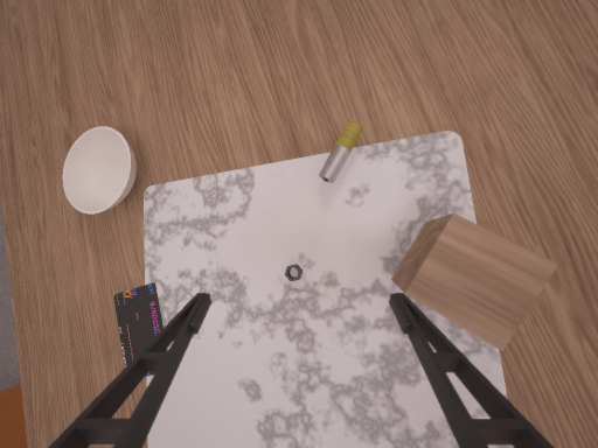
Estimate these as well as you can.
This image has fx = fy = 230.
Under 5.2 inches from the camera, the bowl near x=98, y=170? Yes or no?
No
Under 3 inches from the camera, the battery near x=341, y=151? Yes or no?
No
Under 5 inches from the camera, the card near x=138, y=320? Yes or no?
No
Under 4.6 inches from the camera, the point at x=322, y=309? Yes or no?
No
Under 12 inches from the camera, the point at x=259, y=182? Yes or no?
Yes
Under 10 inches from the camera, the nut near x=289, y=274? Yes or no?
Yes
